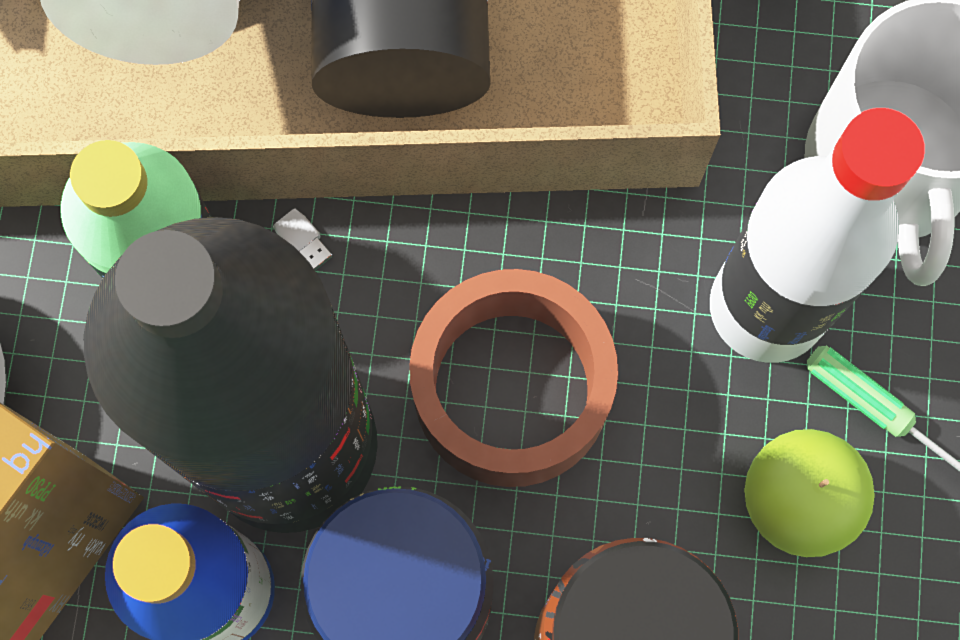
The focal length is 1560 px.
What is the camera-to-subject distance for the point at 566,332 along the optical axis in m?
0.773

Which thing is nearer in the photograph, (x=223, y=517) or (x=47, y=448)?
(x=47, y=448)

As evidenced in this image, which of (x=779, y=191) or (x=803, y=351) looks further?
(x=803, y=351)

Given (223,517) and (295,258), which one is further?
(223,517)

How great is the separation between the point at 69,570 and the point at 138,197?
0.185 m

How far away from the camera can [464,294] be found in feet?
2.429

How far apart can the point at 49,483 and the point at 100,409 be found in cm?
15.1

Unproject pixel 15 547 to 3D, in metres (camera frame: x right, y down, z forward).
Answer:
(-0.190, 0.093, 0.636)

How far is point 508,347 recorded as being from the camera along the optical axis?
0.783m

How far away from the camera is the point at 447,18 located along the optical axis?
73.5 centimetres

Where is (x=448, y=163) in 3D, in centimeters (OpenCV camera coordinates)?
(-1.5, -7.6, 75.8)

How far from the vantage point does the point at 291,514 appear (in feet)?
2.288

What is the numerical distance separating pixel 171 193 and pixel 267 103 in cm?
14.0

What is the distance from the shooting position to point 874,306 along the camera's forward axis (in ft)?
2.586

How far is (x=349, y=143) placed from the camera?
73.0 cm

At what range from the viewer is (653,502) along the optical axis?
0.765 meters

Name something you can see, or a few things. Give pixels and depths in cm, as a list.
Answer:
- mug [922,90]: 81.2 cm
- bottle [188,577]: 61.2 cm

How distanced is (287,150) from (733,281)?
21.7 centimetres
